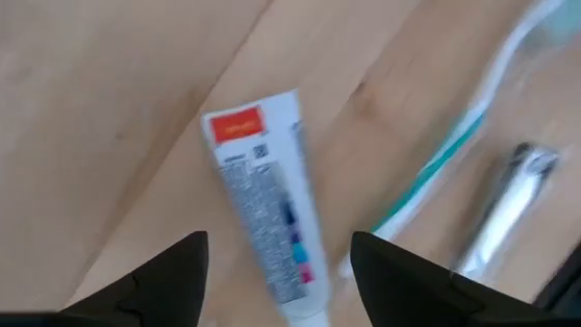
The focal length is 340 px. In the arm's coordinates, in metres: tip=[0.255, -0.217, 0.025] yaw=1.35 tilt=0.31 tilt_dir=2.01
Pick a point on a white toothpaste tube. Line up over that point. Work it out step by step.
White toothpaste tube: pixel (264, 229)
Where the gripper would land: (268, 235)
Gap right in the picture: about -0.002 m
Gap up in the picture: about 0.003 m
Picture right, in the arm's axes = (cos(yaw), sin(yaw)) = (cos(1.35), sin(1.35)) = (0.219, 0.976)
Picture up, in the arm's axes = (-sin(yaw), cos(yaw)) = (-0.976, 0.219)
Move = gap right * picture right + gap up * picture up = -0.002 * (0.219, 0.976) + 0.003 * (-0.976, 0.219) = (-0.003, -0.001) m
Goal = tip + move = (0.255, -0.217) + (-0.003, -0.001) = (0.252, -0.218) m
Distance to move = sqrt((-0.003)^2 + (-0.001)^2) = 0.003 m
Lined up before moving (within 0.02 m)? 0.003 < 0.02, so yes
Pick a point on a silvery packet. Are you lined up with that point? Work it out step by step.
Silvery packet: pixel (509, 193)
Where the gripper would land: (268, 235)
Gap right in the picture: about 0.106 m
Gap up in the picture: about 0.012 m
Picture right, in the arm's axes = (cos(yaw), sin(yaw)) = (cos(1.35), sin(1.35)) = (0.219, 0.976)
Picture up, in the arm's axes = (-sin(yaw), cos(yaw)) = (-0.976, 0.219)
Move = gap right * picture right + gap up * picture up = 0.106 * (0.219, 0.976) + 0.012 * (-0.976, 0.219) = (0.012, 0.106) m
Goal = tip + move = (0.255, -0.217) + (0.012, 0.106) = (0.267, -0.111) m
Distance to move = sqrt(0.012^2 + 0.106^2) = 0.107 m
Lined up (within 0.02 m)? 0.107 >= 0.02, so no
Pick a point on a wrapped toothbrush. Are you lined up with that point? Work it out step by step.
Wrapped toothbrush: pixel (436, 156)
Where the gripper would land: (268, 235)
Gap right in the picture: about 0.076 m
Gap up in the picture: about 0.027 m
Picture right, in the arm's axes = (cos(yaw), sin(yaw)) = (cos(1.35), sin(1.35)) = (0.219, 0.976)
Picture up, in the arm's axes = (-sin(yaw), cos(yaw)) = (-0.976, 0.219)
Move = gap right * picture right + gap up * picture up = 0.076 * (0.219, 0.976) + 0.027 * (-0.976, 0.219) = (-0.010, 0.080) m
Goal = tip + move = (0.255, -0.217) + (-0.010, 0.080) = (0.245, -0.137) m
Distance to move = sqrt((-0.010)^2 + 0.080^2) = 0.081 m
Lined up (within 0.02 m)? 0.081 >= 0.02, so no
